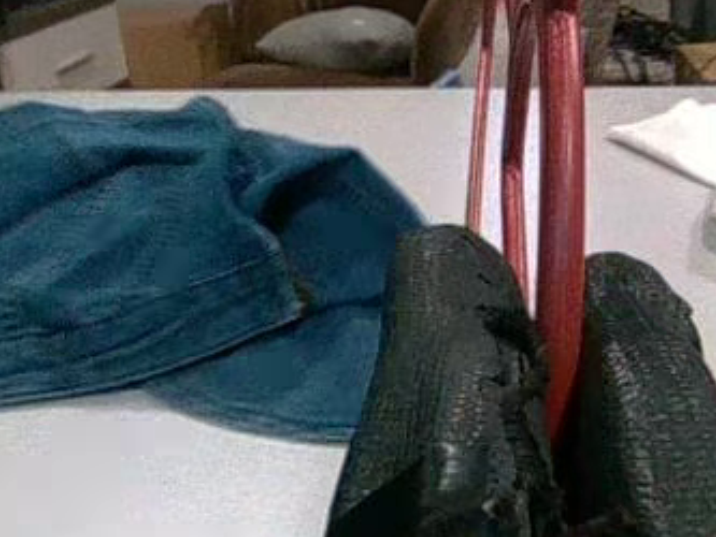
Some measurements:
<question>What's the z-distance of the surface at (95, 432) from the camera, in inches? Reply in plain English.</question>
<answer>14.8 inches, roughly.</answer>
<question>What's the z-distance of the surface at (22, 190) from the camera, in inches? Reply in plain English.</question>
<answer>18.0 inches, roughly.</answer>
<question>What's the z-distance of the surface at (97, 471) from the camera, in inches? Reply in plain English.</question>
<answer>13.8 inches, roughly.</answer>
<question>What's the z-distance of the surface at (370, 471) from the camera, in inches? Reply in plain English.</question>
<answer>2.5 inches, roughly.</answer>
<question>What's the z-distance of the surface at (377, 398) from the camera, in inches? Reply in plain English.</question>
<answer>2.7 inches, roughly.</answer>
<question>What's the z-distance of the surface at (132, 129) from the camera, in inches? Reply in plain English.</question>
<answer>19.7 inches, roughly.</answer>
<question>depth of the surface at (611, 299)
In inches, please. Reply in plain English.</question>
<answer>It's 3.1 inches away.</answer>
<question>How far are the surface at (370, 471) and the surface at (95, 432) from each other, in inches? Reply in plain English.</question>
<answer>My estimate is 13.1 inches.</answer>
